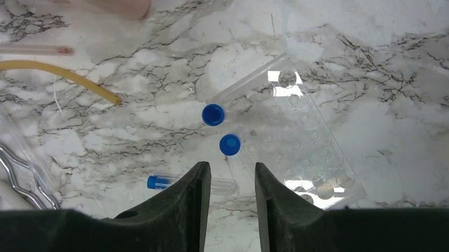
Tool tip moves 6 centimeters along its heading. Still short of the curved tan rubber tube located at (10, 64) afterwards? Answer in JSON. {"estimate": true}
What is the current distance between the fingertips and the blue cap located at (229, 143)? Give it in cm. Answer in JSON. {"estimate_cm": 1.5}
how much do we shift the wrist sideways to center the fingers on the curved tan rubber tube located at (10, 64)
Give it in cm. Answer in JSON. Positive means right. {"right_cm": -22.4}
